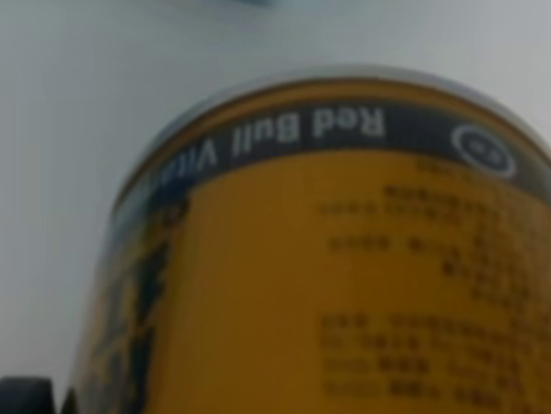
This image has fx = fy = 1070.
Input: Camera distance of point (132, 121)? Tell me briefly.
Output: It's 25.6 cm away.
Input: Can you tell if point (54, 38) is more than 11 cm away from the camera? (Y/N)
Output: Y
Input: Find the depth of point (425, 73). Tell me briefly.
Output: The depth is 25.3 cm.
